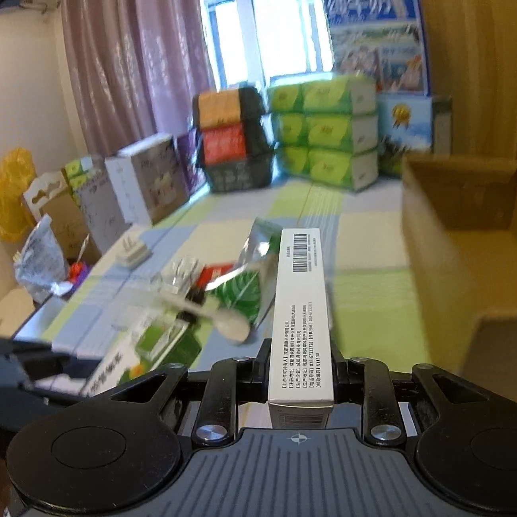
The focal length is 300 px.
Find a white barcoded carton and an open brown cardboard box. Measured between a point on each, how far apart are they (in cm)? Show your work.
White barcoded carton: at (301, 314), depth ≈ 12.2 cm
Open brown cardboard box: at (510, 278), depth ≈ 34.8 cm
Offset across the image ≈ 30.4 cm
Depth offset = 34.8 − 12.2 = 22.6 cm
Distance = √(offset across the image² + depth offset²) = √(30.4² + 22.6²) = 37.9 cm
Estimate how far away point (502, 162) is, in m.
0.36
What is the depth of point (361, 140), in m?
0.57
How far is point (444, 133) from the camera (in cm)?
56.2
